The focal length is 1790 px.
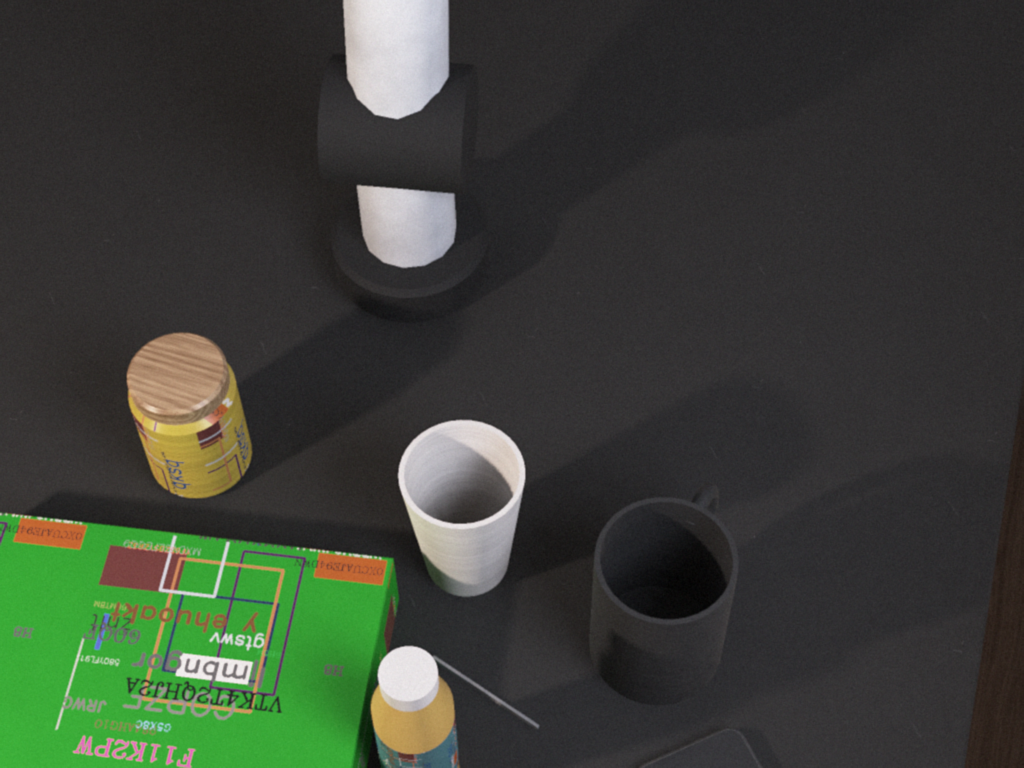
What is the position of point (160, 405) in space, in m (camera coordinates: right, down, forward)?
(-0.202, 0.012, 1.028)

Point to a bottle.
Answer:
[413, 713]

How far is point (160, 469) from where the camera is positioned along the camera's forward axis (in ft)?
3.552

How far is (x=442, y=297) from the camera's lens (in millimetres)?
1160

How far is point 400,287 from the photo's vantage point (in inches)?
45.37

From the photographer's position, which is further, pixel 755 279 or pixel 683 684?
pixel 755 279

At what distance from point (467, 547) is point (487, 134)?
382 mm

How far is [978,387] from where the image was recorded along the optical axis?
1147 millimetres

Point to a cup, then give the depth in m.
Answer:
(463, 492), 1.064 m

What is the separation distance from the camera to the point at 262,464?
1120 mm

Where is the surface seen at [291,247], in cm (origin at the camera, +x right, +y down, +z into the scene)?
(-15.0, -9.3, 121.6)

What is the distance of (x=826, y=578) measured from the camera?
1.071 m

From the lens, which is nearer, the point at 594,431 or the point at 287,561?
the point at 287,561

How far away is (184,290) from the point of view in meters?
1.197

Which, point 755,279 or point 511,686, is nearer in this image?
point 511,686

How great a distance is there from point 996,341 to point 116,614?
584 millimetres

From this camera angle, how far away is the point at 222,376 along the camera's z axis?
103.9cm

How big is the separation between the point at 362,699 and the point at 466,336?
28.9 cm

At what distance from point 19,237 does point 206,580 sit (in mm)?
338
